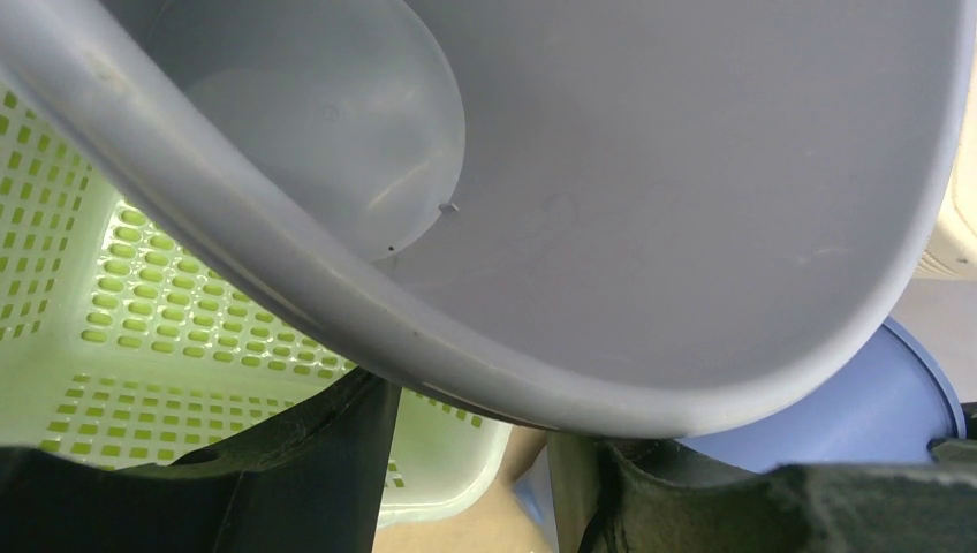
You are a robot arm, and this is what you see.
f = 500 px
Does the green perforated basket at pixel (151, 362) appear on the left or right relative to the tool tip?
Left.
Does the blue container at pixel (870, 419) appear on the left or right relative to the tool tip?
Right.
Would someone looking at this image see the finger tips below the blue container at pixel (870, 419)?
No.
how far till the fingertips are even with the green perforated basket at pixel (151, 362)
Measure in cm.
About 7.4cm.
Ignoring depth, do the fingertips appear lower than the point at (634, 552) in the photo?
No.
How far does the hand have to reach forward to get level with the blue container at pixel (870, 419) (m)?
About 0.079m.
